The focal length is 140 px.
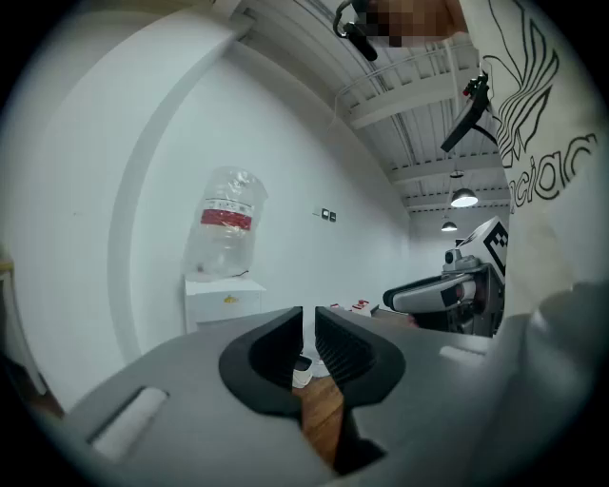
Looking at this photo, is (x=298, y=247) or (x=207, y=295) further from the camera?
(x=298, y=247)

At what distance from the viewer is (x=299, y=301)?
1.075 metres

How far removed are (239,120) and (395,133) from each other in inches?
92.37

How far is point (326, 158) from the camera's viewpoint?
4.314ft

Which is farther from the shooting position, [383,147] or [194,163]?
[383,147]

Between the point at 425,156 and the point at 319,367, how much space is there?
3.617 m

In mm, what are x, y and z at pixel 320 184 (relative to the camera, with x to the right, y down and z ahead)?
(137, -523, 1241)

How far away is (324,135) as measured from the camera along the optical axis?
1.291 meters

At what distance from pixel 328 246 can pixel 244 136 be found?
1098 millimetres

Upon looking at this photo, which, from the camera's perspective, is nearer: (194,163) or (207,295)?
(207,295)

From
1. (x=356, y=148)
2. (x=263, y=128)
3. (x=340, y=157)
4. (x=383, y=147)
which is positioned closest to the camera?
(x=263, y=128)

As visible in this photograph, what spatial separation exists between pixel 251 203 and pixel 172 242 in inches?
16.82

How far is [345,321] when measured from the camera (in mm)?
76

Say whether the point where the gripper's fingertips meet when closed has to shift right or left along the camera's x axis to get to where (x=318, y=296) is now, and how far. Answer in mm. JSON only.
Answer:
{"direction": "right", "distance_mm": 110}

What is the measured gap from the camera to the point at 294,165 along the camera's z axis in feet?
3.418

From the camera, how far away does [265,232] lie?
0.891 metres

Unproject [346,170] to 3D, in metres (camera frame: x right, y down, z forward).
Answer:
(0.493, -0.841, 1.559)

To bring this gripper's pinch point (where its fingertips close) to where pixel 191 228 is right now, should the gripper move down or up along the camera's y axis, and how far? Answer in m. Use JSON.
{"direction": "up", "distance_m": 0.105}

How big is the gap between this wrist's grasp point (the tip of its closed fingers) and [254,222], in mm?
538

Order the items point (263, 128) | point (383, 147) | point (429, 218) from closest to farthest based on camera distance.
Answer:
point (263, 128) < point (383, 147) < point (429, 218)

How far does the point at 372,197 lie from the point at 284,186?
5.292ft

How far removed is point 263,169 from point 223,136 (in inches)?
12.67

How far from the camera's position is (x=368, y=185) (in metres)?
1.959

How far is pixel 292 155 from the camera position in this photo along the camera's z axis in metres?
1.026

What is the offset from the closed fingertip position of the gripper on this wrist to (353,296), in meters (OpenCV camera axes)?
(0.583, 0.612, 1.530)

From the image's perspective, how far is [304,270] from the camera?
111.1cm

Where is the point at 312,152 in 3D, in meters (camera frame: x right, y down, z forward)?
(0.069, -0.808, 1.177)
